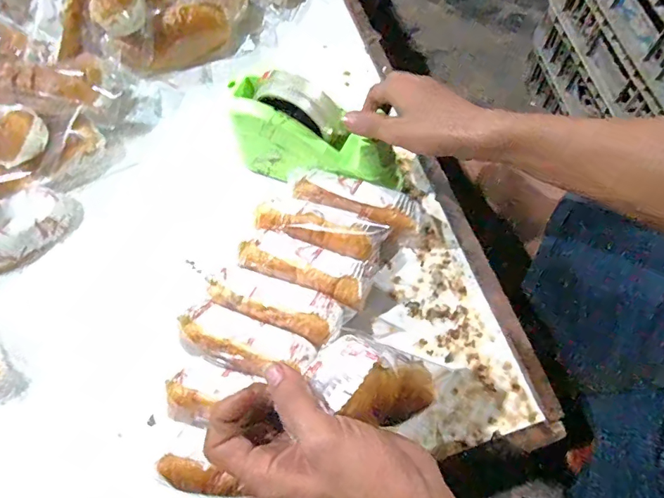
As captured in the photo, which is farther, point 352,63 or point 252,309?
point 352,63

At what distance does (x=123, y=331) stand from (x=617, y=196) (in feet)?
1.570

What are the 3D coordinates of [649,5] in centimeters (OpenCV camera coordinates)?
(39.6, -30.3, 54.2)

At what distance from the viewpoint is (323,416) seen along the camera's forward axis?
0.798ft

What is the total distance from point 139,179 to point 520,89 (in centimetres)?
81.3

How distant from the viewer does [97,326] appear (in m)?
0.496

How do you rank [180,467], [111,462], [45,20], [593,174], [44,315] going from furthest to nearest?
[45,20], [44,315], [111,462], [180,467], [593,174]

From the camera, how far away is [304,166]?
484 mm

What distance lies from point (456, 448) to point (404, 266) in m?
0.187

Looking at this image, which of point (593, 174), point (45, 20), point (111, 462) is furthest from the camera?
point (45, 20)

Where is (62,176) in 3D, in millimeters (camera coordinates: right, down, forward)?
(-316, -85, 551)

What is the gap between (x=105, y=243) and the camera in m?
0.538

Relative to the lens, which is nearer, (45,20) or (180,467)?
(180,467)

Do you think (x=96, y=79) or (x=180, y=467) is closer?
(x=180, y=467)

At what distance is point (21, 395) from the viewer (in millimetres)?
474

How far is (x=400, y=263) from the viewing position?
495mm

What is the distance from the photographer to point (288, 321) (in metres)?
0.420

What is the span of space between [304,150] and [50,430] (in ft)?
1.224

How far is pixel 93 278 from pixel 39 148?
0.157 m

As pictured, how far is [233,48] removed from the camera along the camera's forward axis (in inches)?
24.17

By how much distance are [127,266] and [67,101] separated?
19.4 centimetres

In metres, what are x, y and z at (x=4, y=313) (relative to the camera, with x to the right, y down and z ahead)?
(-0.346, 0.068, 0.501)

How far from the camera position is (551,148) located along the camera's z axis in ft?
1.101
